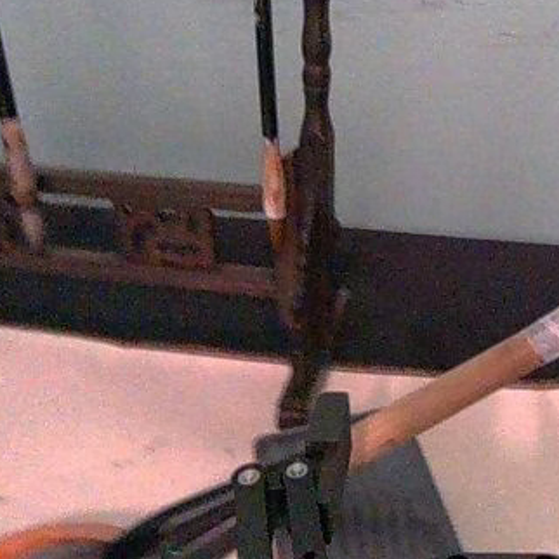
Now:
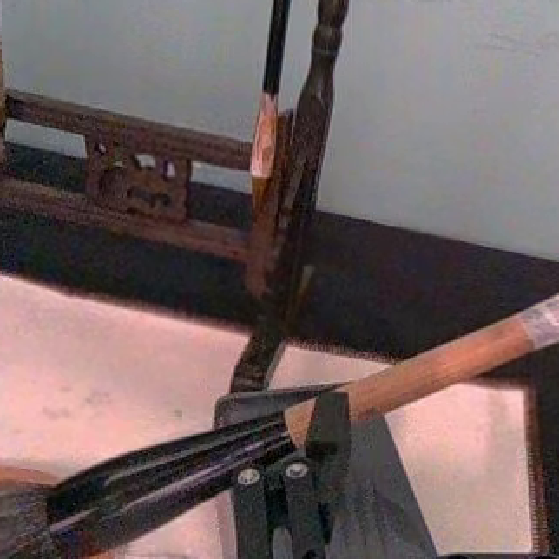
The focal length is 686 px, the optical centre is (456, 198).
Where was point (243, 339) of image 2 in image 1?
[287, 371]
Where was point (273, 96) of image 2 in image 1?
[273, 140]
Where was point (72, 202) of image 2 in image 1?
[110, 262]
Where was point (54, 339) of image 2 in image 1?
[114, 392]
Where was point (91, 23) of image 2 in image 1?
[115, 83]
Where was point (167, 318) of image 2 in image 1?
[216, 358]
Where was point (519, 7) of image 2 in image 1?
[519, 2]
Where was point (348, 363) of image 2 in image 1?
[390, 382]
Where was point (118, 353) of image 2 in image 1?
[173, 398]
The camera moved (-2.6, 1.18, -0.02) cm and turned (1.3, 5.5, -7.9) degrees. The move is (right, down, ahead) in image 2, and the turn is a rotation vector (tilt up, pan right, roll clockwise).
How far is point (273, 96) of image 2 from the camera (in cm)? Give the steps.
Match in image 1: (273, 140)
Lens distortion: small
Corrected for the turn = (273, 140) rotated by (-1.3, -5.5, 7.9) degrees = (210, 124)
Shift in x = 210 - 273 = -63 px
Pixels from centre = 210 - 456 = -246 px
Depth = (focal length · move right - pixels from centre · move ahead) / shift = (686 · (-2.6) - (-246) · (-0.02)) / (-63) = (-1783.6 - 4.92) / (-63) = -1788.52 / (-63) = 28.4 cm
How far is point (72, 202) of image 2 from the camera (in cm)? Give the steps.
Match in image 1: (110, 262)
Lens distortion: small
Corrected for the turn = (110, 262) rotated by (-1.3, -5.5, 7.9) degrees = (15, 226)
Shift in x = 15 - 72 = -57 px
Pixels from centre = 15 - 456 = -441 px
Depth = (focal length · move right - pixels from centre · move ahead) / shift = (686 · (-2.6) - (-441) · (-0.02)) / (-57) = (-1783.6 - 8.82) / (-57) = -1792.42 / (-57) = 31.4 cm
